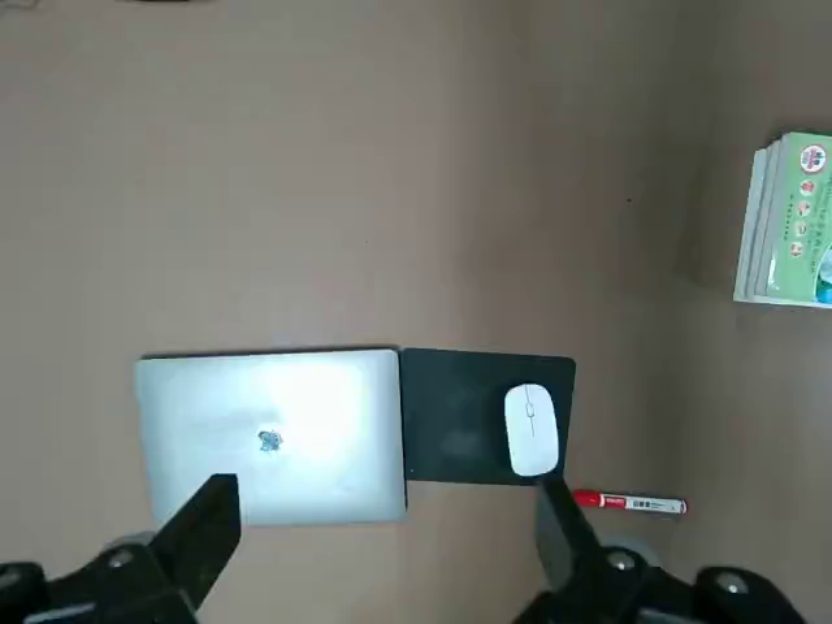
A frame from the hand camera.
Prompt: With axes x forward, y left, z up, give the vector in centimetres that goes from the camera to the silver-grey laptop.
Response: (58.9, 13.2, -12.4)

Prompt: What translation vector, in centimetres, points from the camera to the book? Axes: x forward, y left, z up.
Response: (54.1, -39.6, 5.8)

